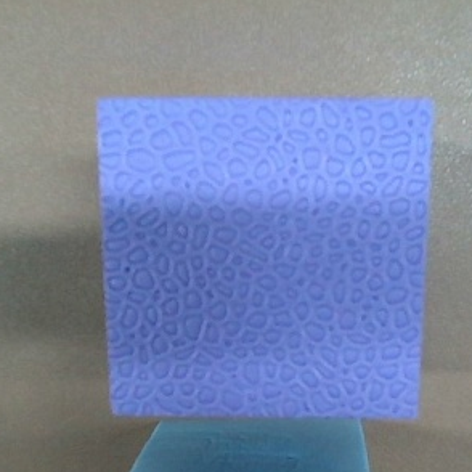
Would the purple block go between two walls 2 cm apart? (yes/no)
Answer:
no
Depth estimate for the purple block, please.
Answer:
11.1 cm
